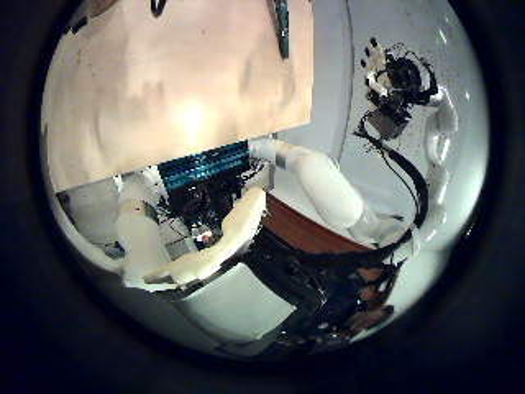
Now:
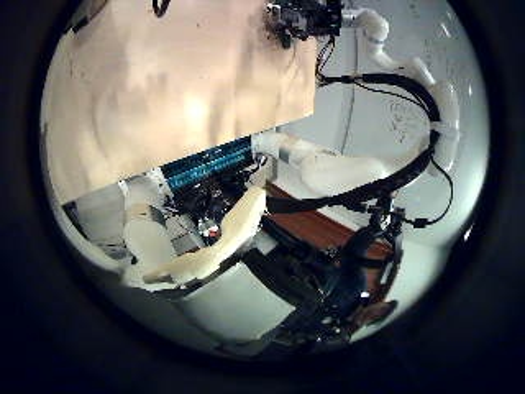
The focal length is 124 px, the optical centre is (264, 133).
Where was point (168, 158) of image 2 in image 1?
[165, 157]
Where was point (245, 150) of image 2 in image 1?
[242, 155]
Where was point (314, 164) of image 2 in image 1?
[311, 171]
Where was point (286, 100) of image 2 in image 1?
[283, 108]
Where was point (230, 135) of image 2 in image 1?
[227, 139]
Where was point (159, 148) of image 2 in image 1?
[157, 147]
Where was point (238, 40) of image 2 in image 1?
[239, 48]
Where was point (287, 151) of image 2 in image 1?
[284, 157]
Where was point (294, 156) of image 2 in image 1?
[291, 162]
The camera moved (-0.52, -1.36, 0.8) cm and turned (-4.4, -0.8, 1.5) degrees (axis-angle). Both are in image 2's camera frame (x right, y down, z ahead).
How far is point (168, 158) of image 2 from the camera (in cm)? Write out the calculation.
In image 1: (165, 157)
Lens distortion: too large to triangulate
Estimated depth ~ 24.2 cm
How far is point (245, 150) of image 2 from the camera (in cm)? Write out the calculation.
In image 1: (242, 155)
Lens distortion: small
With the camera's turn undone = (242, 155) rotated by (4.4, 0.8, -1.5) degrees = (244, 146)
Shift in y = 146 - 150 = -4 px, too small to triangulate
Estimated depth ~ 46.4 cm
